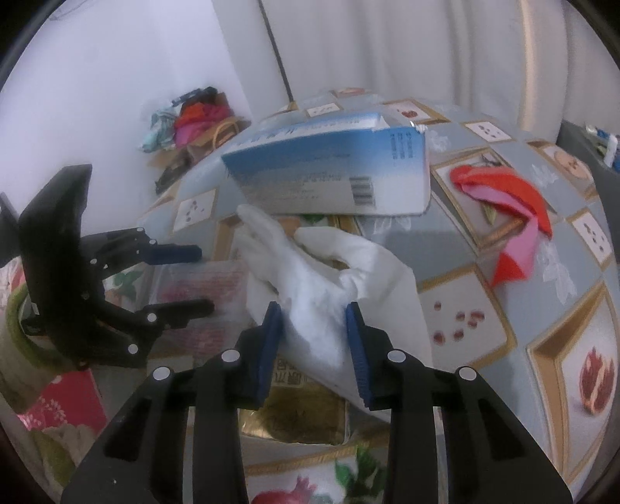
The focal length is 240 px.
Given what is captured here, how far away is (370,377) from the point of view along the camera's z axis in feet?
0.221

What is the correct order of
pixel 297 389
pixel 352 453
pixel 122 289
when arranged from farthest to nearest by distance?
pixel 122 289
pixel 297 389
pixel 352 453

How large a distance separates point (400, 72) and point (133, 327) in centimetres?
111.8

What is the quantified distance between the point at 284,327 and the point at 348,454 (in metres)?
0.073

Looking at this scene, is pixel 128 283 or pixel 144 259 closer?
pixel 144 259

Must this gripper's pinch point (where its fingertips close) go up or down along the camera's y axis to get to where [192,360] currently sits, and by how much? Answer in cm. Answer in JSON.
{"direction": "down", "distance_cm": 3.2}

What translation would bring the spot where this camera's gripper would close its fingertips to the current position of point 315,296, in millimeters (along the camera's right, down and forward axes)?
(-2, -13, -5)

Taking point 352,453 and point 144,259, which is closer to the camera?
point 352,453

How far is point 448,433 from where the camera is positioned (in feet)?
0.156

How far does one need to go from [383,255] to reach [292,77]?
128.1 centimetres

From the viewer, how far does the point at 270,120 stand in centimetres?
36.0

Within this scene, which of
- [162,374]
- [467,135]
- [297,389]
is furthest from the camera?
[467,135]

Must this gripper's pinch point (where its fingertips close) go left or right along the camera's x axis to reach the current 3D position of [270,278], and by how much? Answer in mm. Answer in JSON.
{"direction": "left", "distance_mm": 29}

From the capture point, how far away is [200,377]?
0.201 ft

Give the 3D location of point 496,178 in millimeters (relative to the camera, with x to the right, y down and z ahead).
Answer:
(151, -63, 151)

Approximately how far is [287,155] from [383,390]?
14.6 centimetres

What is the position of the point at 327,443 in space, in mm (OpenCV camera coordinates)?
(5, 88, 83)

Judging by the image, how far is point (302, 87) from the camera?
103.5 cm

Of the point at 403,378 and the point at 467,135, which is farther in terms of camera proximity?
the point at 467,135

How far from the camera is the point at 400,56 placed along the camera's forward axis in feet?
2.216

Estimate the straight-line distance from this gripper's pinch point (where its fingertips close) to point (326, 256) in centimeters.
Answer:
4.1

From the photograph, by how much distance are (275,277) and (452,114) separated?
0.334 metres

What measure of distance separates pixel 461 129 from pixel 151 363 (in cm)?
39.6

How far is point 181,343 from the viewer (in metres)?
0.133

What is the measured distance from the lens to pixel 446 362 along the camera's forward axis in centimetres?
10.1

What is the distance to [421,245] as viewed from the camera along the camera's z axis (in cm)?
14.4

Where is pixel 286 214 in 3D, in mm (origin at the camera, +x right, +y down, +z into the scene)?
(-26, -32, 197)
